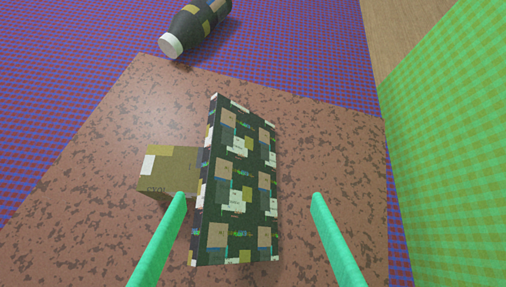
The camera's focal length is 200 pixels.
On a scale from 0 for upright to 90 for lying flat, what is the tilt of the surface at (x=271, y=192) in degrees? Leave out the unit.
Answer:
50
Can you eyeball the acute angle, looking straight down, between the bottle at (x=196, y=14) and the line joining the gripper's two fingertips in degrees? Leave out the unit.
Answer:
63
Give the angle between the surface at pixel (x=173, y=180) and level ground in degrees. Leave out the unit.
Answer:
0
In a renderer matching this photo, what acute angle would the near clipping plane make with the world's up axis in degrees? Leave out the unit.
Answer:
64
